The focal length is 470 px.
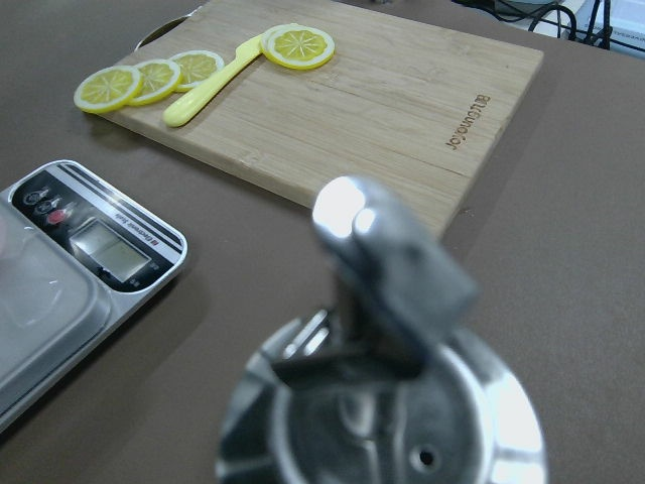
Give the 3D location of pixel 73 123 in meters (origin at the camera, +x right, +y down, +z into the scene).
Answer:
(-0.213, -0.100, 0.396)

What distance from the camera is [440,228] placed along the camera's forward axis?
0.939 feet

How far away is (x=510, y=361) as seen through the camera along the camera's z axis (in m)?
0.249

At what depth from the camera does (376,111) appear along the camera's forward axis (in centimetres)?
35.8

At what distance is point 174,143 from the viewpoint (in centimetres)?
35.9

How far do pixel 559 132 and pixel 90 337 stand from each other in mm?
350

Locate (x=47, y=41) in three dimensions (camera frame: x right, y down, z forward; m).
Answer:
(-0.287, -0.207, 0.483)

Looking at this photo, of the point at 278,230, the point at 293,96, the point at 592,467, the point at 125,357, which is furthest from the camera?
the point at 293,96

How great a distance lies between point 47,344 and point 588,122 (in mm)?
394

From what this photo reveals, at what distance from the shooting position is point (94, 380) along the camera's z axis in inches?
9.97

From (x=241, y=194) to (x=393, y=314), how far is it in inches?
8.15

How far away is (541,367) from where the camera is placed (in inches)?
9.70

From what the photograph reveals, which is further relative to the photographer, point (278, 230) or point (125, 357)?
point (278, 230)

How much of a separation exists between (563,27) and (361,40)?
319 millimetres

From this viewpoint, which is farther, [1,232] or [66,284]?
[1,232]

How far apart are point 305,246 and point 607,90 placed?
0.957 feet

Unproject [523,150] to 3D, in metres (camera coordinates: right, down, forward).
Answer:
(0.149, -0.067, 0.347)

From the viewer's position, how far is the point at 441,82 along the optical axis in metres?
0.377

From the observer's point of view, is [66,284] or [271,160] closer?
[66,284]

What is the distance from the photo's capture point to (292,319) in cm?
27.1

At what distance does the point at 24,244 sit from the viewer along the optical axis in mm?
267

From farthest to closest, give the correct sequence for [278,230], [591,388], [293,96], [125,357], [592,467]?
[293,96] > [278,230] > [125,357] > [591,388] > [592,467]

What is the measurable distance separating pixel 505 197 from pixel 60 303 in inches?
11.02
